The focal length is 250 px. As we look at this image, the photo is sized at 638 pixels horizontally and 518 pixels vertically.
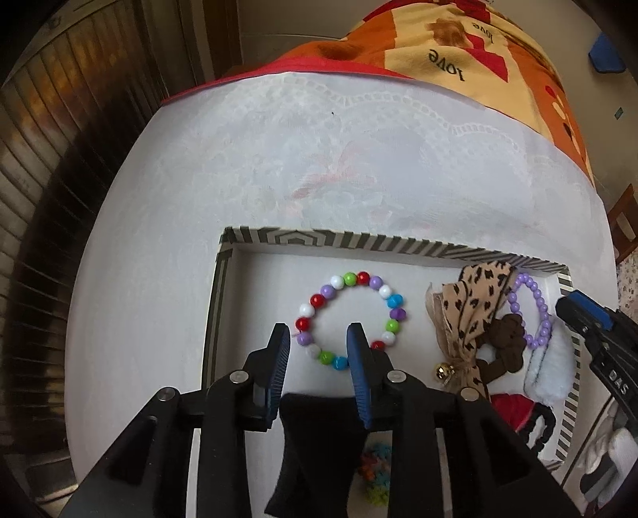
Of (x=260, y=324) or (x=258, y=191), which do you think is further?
(x=258, y=191)

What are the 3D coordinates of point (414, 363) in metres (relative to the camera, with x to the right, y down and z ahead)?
(0.067, 0.067, 0.153)

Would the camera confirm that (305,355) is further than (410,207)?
No

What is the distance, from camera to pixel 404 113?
0.182 metres

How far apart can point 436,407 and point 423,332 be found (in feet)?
0.334

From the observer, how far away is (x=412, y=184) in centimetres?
18.3

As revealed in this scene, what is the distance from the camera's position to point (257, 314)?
15.4 centimetres

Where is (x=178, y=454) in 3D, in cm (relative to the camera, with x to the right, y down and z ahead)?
(-4.3, 5.7, 4.9)

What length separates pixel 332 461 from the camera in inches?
3.86

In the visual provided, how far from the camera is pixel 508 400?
0.437ft

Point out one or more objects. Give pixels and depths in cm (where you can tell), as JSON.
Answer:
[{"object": "leopard-print bow", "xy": [474, 298], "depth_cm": 13.7}, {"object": "purple bead bracelet", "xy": [538, 303]}, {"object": "orange blanket", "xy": [458, 40]}, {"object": "multicoloured bead bracelet", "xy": [392, 301]}, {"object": "black scrunchie", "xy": [538, 426]}, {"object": "brown scrunchie", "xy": [508, 338], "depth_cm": 14.5}]

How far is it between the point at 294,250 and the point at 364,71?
0.185 metres

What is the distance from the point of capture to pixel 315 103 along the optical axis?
0.178 meters

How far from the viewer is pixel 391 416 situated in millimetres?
66

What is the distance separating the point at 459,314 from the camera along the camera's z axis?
14.3 centimetres

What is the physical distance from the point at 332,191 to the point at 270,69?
0.145 meters

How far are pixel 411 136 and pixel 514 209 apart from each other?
0.129 meters

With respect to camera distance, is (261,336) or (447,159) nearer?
(261,336)
